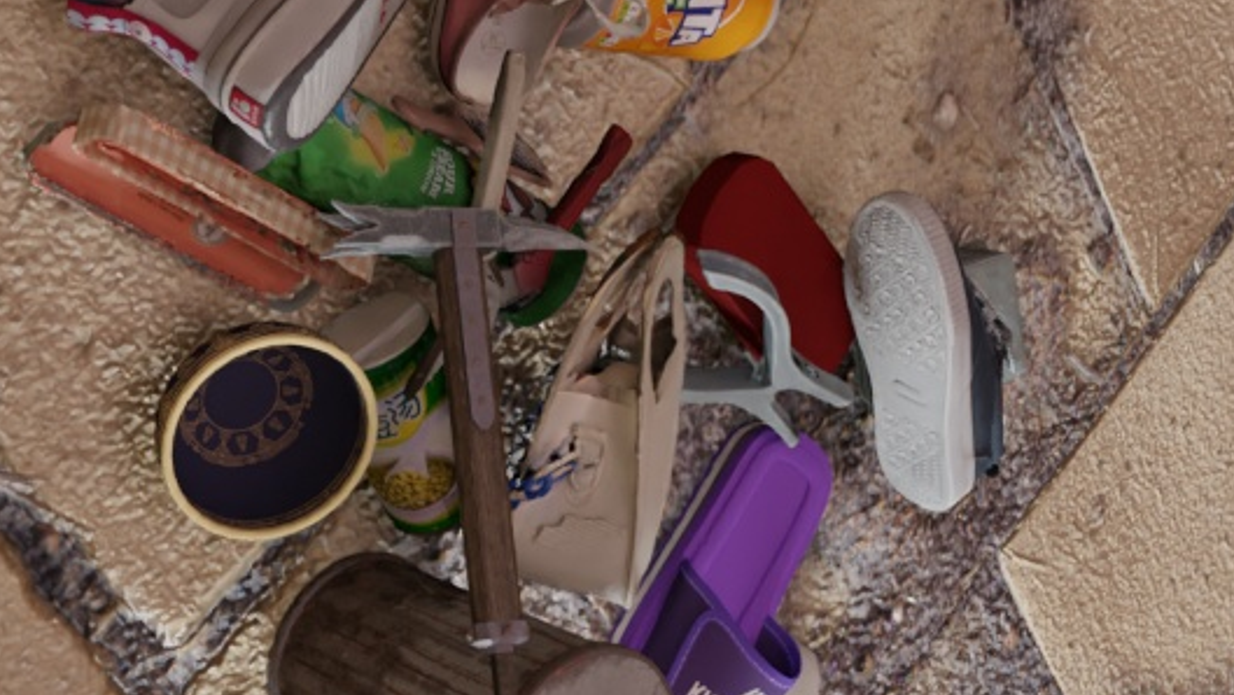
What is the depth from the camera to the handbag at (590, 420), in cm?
118.1
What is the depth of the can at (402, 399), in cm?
115.8
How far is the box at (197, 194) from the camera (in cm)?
105.7
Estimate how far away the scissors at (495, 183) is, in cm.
112.3
